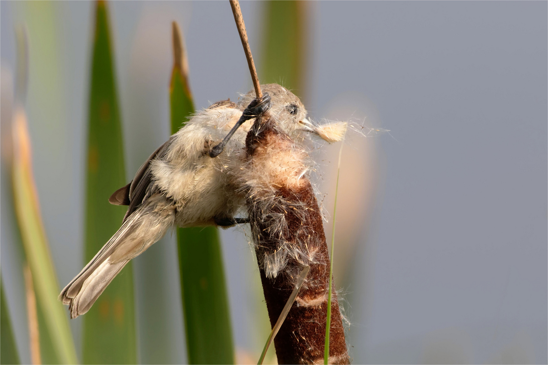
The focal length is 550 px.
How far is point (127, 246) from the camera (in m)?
0.18
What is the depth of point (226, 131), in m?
0.17
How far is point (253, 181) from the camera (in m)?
0.16
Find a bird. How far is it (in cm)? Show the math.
Position in the image: (188, 184)
Edge pixels: (59, 298), (291, 92)
Size in the image = sqrt((291 - 59)^2 + (298 - 92)^2) = 310 px
Real size: about 10.4 cm
Depth = focal length * real size / size in the image = 550 * 10.4 / 310 = 18.5 cm
